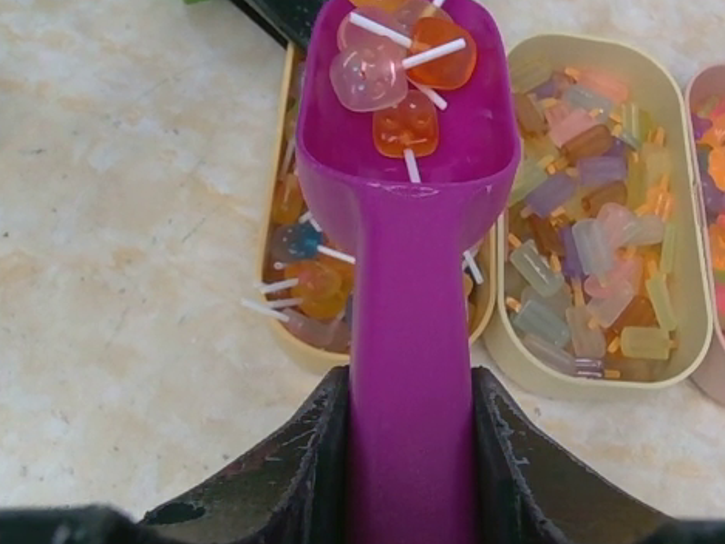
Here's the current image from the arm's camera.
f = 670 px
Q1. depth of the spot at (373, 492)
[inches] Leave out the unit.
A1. 4.3

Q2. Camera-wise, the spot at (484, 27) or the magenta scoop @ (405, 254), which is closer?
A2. magenta scoop @ (405, 254)

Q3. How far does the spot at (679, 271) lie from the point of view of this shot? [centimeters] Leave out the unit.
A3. 31.1

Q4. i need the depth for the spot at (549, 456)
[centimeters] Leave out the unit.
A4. 9.2

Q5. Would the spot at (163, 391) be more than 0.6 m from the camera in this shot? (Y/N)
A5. N

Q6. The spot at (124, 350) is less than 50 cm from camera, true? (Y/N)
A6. Y

